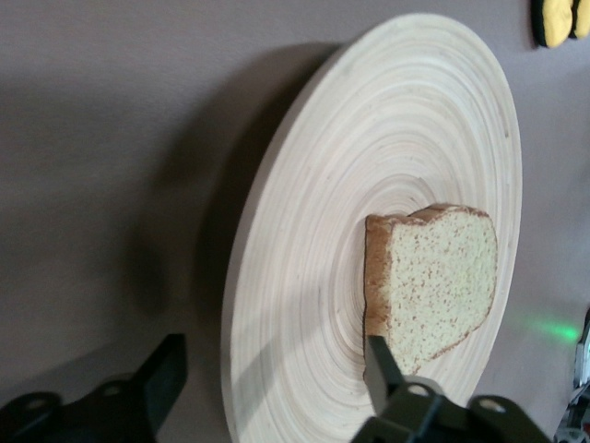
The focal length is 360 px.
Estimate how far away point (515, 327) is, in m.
0.520
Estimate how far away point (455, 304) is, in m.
0.272
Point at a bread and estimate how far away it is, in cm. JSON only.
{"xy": [430, 260], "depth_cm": 24.5}
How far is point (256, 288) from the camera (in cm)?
14.5
